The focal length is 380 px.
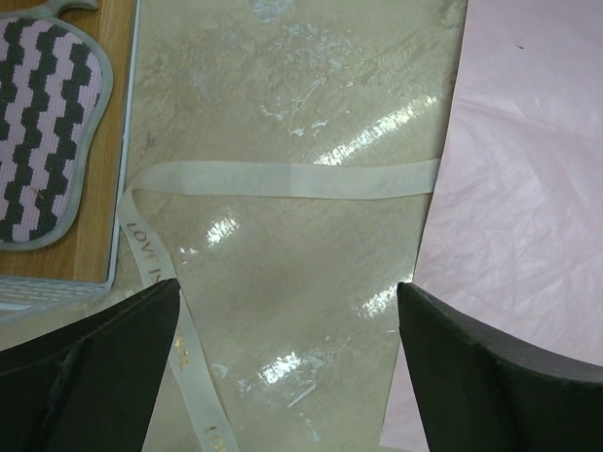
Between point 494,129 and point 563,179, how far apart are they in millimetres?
69

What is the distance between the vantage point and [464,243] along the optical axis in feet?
0.95

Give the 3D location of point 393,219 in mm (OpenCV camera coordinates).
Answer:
(70, -5, 288)

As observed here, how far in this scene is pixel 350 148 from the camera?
0.941 ft

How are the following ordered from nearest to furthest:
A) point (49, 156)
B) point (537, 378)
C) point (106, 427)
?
point (537, 378)
point (106, 427)
point (49, 156)

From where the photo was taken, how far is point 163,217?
0.28 m

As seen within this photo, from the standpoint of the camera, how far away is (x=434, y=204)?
11.27 inches

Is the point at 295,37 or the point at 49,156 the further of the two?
the point at 295,37

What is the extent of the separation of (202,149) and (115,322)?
20.1cm

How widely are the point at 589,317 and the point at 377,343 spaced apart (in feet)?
0.57

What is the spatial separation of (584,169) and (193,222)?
0.31 meters

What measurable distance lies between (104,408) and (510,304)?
290 mm

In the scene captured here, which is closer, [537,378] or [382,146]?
[537,378]

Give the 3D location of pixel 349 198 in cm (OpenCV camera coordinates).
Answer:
(3.6, -2.1, 28.6)

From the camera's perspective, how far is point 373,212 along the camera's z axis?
287 mm

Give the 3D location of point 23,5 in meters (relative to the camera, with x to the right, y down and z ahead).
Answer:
(-0.189, -0.150, 0.260)

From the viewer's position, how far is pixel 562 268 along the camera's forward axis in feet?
0.96

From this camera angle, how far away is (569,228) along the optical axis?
0.961 feet

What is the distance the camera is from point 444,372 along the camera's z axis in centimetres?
9.8

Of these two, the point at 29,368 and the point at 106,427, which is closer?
the point at 29,368

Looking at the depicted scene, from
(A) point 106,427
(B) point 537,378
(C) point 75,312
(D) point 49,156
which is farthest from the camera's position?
(C) point 75,312

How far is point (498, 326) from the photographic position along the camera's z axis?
0.29 meters

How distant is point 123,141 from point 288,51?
139 mm
